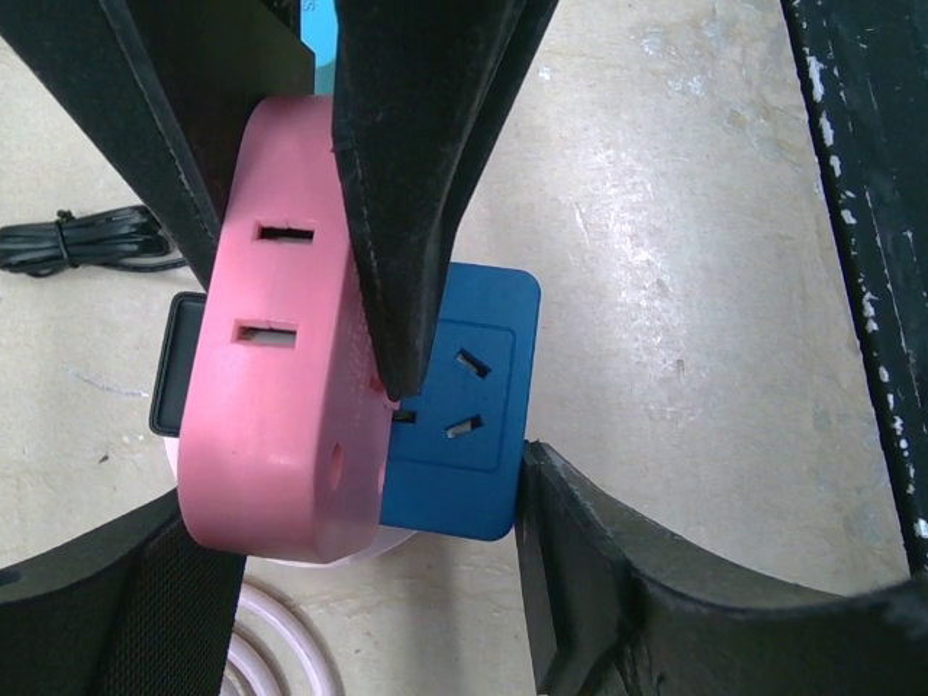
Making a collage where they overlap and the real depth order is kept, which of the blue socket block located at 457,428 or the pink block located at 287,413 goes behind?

The blue socket block

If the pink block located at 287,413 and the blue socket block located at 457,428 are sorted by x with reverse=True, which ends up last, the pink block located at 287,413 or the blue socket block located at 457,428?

The pink block

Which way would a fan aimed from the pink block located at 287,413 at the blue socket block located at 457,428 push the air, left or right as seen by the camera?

Right

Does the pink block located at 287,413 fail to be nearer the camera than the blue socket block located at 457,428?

No

